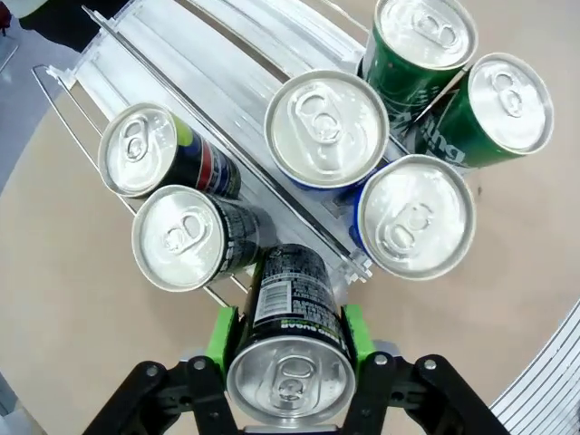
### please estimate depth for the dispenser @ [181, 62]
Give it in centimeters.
27.6 centimeters

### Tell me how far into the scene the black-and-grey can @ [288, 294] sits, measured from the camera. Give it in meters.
0.135 meters

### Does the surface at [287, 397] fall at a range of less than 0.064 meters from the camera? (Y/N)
N

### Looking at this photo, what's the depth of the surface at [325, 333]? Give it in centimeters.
11.3 centimeters

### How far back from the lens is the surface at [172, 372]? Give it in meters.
0.102 meters

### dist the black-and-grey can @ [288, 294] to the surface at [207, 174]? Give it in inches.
3.7 inches

